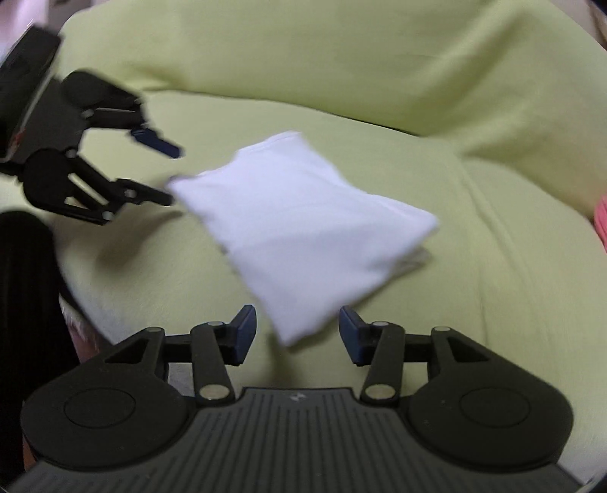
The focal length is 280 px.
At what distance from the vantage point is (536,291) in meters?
0.228

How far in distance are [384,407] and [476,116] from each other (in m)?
0.587

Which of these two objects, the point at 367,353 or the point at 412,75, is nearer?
the point at 367,353

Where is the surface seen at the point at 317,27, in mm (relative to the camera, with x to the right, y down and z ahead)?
(29, -463, 456)

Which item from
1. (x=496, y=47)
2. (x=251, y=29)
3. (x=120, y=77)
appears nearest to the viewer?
(x=496, y=47)

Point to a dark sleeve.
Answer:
(27, 303)

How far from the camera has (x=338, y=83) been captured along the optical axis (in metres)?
0.516

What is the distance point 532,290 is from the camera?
228 mm

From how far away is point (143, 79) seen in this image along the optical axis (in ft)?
2.296

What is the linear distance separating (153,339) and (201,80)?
0.787 meters

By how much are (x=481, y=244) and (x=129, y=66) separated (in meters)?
1.081

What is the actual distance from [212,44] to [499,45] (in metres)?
0.671

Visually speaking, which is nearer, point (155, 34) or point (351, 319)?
point (351, 319)

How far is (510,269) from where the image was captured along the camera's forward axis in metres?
0.250

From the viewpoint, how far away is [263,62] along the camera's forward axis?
0.552m

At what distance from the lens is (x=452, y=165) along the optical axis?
0.435 metres

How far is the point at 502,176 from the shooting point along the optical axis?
1.472 feet

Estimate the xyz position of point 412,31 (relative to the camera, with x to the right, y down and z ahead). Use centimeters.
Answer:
(20.8, -41.4, 38.9)
